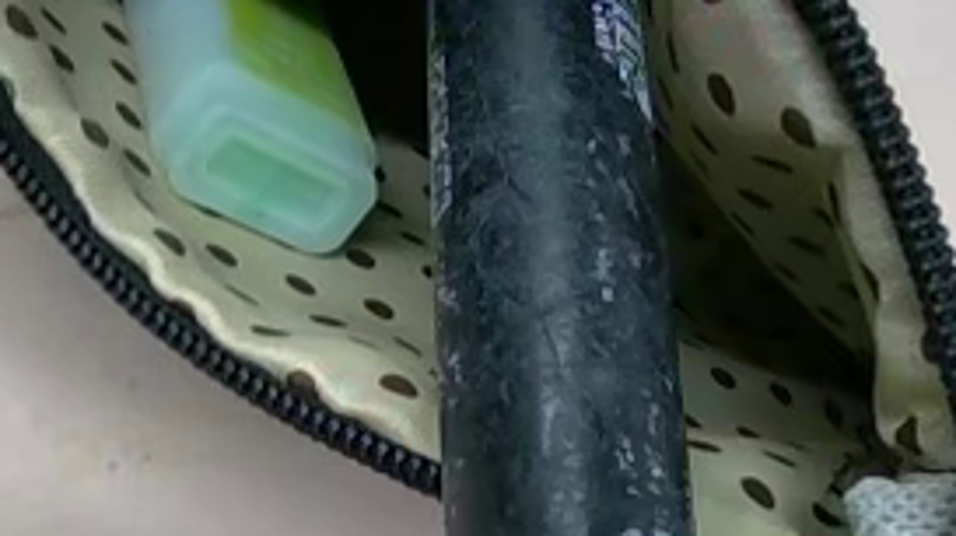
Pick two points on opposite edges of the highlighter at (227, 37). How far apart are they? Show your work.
True span ≈ 1.9 cm
Endpoints: (141, 71), (318, 3)
Apparent span = √((318 − 141)² + (71 − 3)²) = 190 px
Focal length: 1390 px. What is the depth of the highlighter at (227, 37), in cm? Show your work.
Distance from the camera = focal length × true span ÷ apparent span = 1390 × 1.9 ÷ 190 = 13.9 cm
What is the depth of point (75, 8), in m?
0.146
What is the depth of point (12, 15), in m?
0.138
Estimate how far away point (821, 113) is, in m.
0.107
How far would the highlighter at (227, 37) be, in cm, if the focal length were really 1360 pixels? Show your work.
Distance from the camera = focal length × true span ÷ apparent span = 1360 × 1.9 ÷ 190 = 13.6 cm
